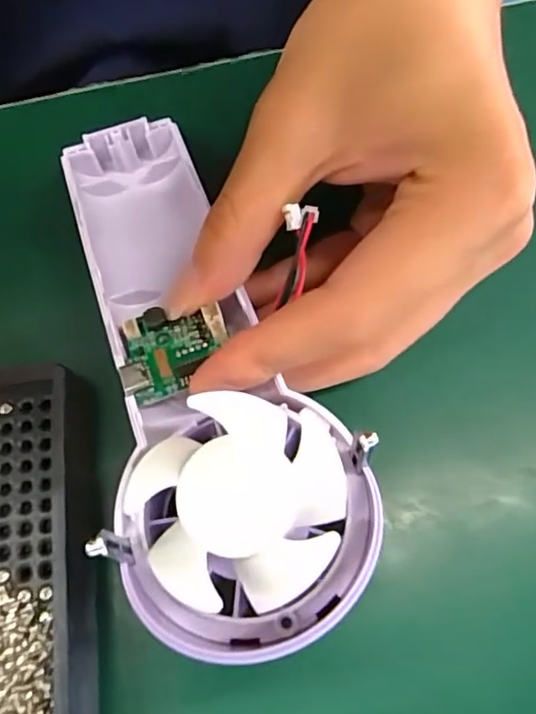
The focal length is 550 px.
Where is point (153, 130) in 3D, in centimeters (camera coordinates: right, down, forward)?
(-4.2, -8.3, 20.0)

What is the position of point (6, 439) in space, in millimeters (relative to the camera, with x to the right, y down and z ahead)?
(-78, 25, 162)

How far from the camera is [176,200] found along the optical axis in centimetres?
18.9

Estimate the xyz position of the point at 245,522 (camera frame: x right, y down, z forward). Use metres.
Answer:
(-0.005, 0.036, 0.118)

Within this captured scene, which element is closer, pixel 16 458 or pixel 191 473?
pixel 191 473

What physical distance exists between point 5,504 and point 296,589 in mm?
92

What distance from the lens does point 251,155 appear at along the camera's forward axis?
0.481ft

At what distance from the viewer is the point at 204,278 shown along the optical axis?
15.1 cm

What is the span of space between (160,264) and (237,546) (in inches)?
4.08

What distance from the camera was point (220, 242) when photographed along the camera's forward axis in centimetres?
14.8

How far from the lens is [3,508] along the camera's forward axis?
0.511 feet

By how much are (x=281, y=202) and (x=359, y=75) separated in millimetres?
35

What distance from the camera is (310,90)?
0.136 metres

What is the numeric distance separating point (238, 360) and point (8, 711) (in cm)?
10.4

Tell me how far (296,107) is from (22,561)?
0.142 meters

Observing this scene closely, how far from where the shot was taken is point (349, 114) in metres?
0.133

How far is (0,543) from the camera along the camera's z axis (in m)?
0.153

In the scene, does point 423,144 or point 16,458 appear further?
point 16,458

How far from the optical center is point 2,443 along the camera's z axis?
162mm

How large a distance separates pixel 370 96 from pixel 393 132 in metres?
0.011
